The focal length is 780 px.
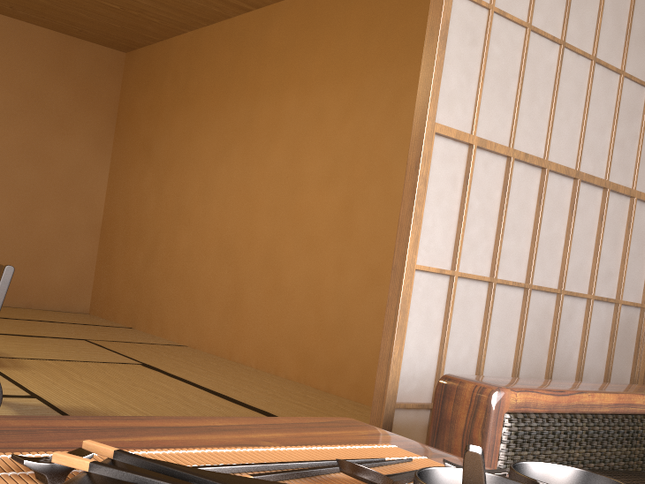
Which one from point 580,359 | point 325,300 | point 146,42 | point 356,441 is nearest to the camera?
point 356,441

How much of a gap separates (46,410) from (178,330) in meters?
3.03

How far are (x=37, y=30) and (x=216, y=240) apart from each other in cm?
282

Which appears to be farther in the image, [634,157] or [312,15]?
[312,15]

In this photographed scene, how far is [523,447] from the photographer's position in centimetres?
122

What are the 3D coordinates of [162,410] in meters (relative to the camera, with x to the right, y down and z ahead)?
(-0.68, 0.71, 3.27)

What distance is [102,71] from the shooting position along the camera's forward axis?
7337 mm

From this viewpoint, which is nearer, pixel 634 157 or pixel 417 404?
pixel 417 404

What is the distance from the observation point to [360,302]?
14.4 ft

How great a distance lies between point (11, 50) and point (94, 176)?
1296 mm

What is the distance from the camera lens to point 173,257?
20.3ft

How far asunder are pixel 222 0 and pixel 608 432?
16.0 ft

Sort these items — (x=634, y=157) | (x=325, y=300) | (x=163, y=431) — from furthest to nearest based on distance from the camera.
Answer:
(x=325, y=300) > (x=634, y=157) > (x=163, y=431)

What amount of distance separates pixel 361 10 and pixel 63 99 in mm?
3493

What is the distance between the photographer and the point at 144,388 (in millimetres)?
3751

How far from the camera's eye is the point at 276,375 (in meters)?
4.91

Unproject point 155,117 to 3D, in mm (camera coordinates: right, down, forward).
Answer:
(-1437, -1068, 6775)

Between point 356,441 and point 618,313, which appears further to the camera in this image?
point 618,313

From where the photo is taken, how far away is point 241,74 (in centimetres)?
576

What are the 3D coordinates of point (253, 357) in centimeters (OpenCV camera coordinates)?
(-46, 76, 515)

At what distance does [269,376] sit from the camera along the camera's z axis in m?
4.82

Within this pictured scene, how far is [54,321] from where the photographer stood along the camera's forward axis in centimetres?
618

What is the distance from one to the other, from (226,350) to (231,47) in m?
2.27
